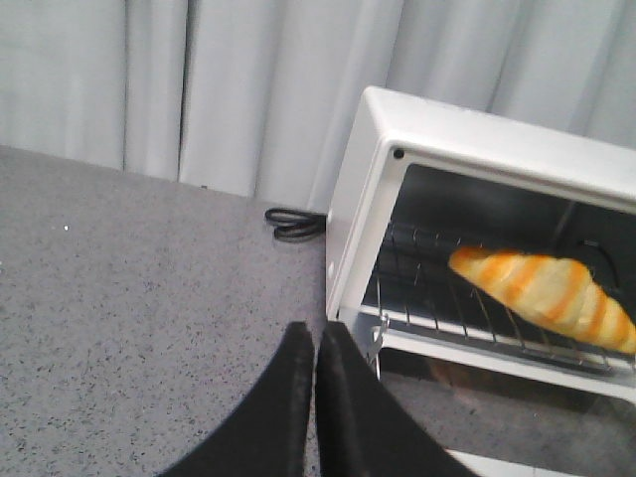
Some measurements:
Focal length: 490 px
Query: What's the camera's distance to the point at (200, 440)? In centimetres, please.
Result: Roughly 32.0 cm from the viewpoint.
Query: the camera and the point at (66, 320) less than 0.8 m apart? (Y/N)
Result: Y
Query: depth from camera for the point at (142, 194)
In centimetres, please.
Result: Around 61.1 cm.
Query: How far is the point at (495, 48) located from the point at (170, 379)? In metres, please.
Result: ~0.545 m
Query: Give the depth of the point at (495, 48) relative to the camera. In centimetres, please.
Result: About 62.9 cm.
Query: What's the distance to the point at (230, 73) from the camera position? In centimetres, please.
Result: About 60.6 cm.
